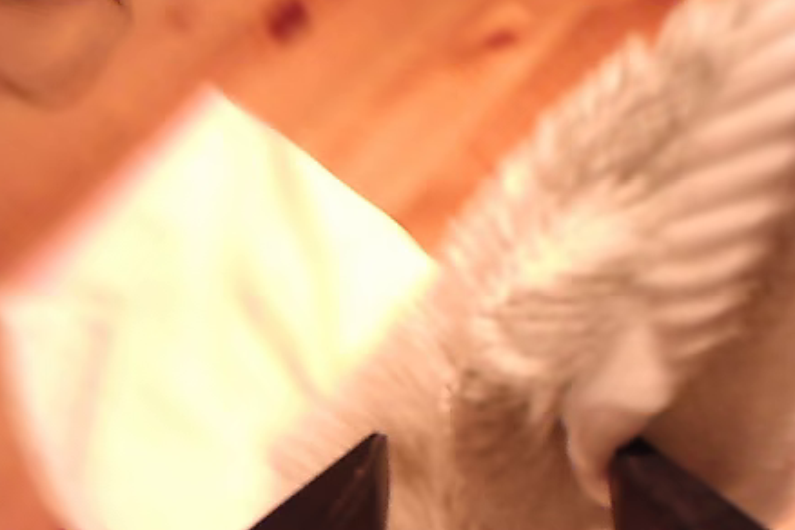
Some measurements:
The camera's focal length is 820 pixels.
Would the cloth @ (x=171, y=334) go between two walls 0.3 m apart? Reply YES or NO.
YES
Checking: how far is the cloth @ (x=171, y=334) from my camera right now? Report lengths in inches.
Somewhere near 15.8 in.
